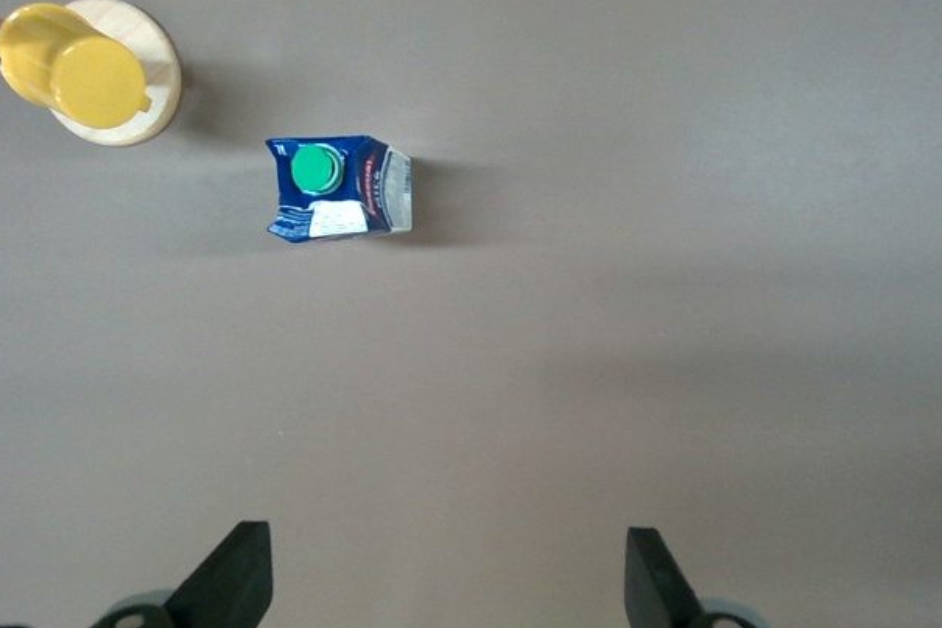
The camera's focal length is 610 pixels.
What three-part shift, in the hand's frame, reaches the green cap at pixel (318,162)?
It's 4.0 inches left, 6.0 inches up and 9.5 inches forward.

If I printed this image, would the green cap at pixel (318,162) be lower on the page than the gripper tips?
No.

